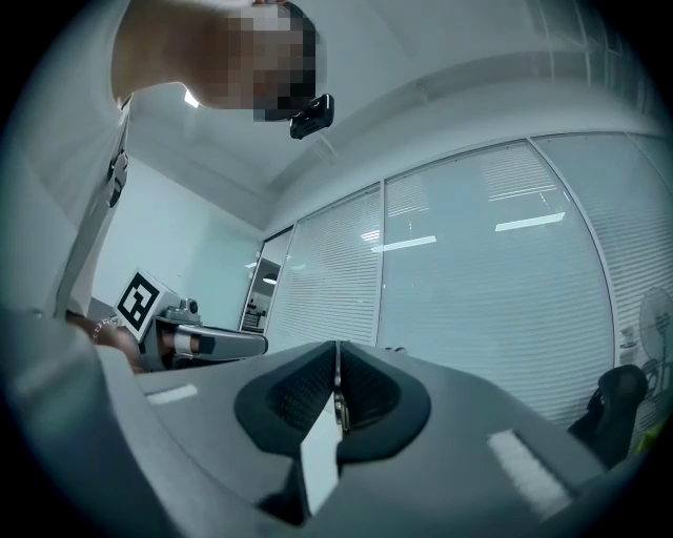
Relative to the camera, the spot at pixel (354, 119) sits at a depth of 5.1 feet.
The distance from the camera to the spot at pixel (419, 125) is 3.6 feet.
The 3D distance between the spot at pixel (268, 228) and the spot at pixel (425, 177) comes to 7.5 feet.
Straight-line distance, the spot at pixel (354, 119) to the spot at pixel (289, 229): 5.4 feet.
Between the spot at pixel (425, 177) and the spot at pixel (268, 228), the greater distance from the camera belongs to the spot at pixel (268, 228).
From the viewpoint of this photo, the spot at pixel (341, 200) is 4.6 feet away.
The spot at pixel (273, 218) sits 8.1 feet from the camera.
